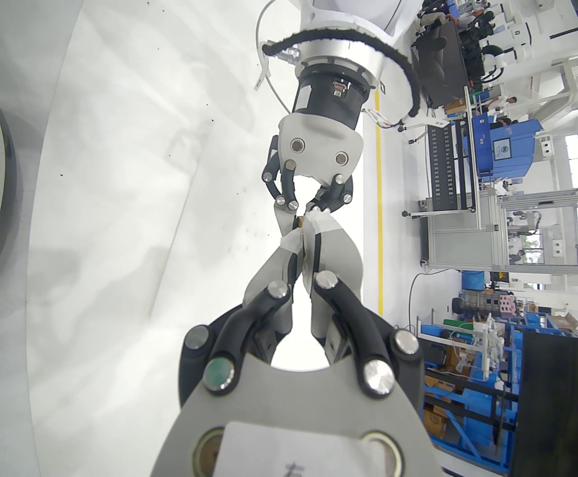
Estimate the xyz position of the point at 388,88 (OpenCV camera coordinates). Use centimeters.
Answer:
(120.0, -168.1, 254.9)

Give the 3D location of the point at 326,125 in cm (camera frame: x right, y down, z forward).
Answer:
(3.3, -8.8, 18.6)

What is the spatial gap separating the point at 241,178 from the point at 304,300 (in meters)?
0.26

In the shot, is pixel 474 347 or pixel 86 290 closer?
pixel 86 290

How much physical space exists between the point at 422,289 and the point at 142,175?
3.46 meters

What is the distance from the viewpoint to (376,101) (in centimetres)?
228.5

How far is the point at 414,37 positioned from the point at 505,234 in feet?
12.43

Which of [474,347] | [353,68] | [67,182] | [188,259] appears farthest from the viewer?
[474,347]

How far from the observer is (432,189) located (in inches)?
94.45

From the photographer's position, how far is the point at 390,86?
2.62 m

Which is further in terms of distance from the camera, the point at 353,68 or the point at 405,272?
the point at 405,272

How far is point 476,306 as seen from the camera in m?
4.23

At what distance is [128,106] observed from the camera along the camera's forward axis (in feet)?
0.82

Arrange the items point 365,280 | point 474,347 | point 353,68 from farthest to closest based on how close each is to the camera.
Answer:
point 474,347 > point 365,280 > point 353,68

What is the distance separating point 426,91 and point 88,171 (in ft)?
15.96

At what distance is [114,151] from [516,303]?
632.4 cm

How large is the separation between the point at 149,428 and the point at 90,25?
0.50m

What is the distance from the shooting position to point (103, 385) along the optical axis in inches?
8.67

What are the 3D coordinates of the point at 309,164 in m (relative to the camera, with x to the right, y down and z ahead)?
(0.018, -0.058, 0.199)

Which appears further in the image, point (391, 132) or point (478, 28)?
point (478, 28)

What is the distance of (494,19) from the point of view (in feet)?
9.53

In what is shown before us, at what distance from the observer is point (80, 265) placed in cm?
21.7

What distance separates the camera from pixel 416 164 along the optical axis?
3.05 metres
